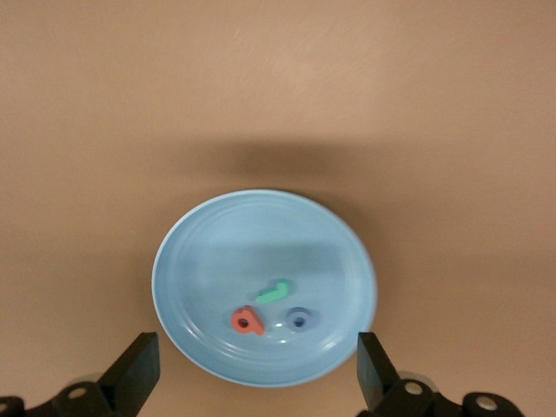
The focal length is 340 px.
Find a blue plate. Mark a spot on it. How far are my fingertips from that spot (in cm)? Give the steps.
Where the fingertips would meet: pixel (259, 339), depth ≈ 16.4 cm
Blue plate: pixel (265, 284), depth ≈ 31.6 cm
Ahead = object depth − fingertip depth = 31.6 − 16.4 = 15.2 cm
Right of the fingertips ≈ -0.4 cm
Down from the fingertips ≈ 0.5 cm
Straight-line distance = √(ahead² + right² + down²) = √(15.2² + (-0.4)² + 0.5²) = 15.2 cm
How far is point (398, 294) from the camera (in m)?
0.318
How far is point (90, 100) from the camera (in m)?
0.278
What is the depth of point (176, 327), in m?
0.315
